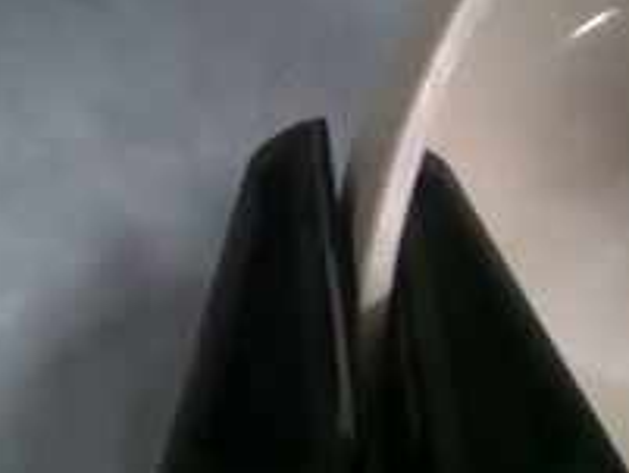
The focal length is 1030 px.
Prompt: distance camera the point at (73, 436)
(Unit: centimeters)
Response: 68 cm

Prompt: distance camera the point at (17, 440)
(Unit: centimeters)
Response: 68 cm

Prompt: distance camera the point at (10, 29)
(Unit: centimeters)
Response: 67 cm

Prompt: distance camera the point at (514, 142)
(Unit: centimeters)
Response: 16 cm

